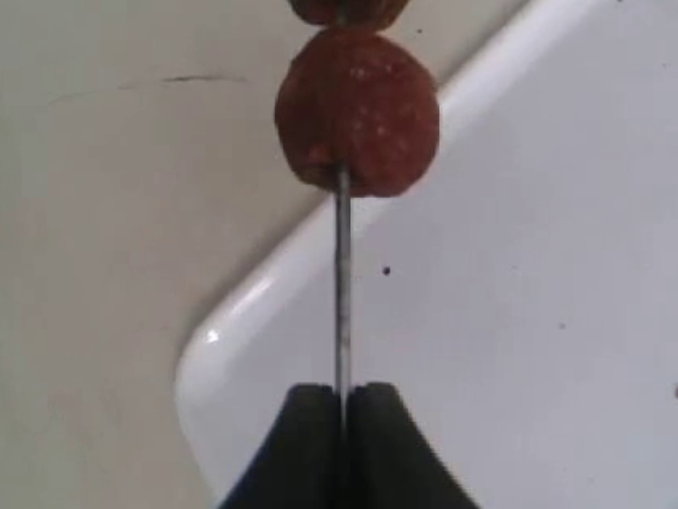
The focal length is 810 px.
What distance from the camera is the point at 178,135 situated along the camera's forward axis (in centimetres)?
42.9

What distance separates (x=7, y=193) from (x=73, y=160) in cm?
5.7

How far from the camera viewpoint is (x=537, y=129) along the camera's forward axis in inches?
11.86

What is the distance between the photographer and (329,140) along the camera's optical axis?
0.364 ft

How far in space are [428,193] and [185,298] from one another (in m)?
0.126

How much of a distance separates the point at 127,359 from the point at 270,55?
16.8cm

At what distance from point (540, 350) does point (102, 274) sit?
0.238 m

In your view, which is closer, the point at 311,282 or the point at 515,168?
the point at 515,168

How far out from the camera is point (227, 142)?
1.321 ft

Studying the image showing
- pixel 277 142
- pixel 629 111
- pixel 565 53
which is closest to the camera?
pixel 629 111

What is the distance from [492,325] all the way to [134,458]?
166mm

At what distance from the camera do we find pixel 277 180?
37.1cm

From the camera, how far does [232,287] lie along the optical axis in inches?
14.04

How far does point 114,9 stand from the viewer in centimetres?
52.7

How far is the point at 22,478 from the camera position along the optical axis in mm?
378

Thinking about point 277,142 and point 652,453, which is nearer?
point 652,453

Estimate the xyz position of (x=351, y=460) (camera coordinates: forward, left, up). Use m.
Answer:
(0.103, -0.002, -0.026)

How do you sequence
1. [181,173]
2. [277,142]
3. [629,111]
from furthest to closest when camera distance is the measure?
[181,173], [277,142], [629,111]

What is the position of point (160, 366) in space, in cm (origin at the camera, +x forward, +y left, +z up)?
(36.0, 7.9, -4.9)

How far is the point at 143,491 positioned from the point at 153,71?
245mm

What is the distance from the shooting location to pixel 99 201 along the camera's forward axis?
0.441 meters

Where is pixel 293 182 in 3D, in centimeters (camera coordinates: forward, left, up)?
(36.5, 2.0, 3.3)
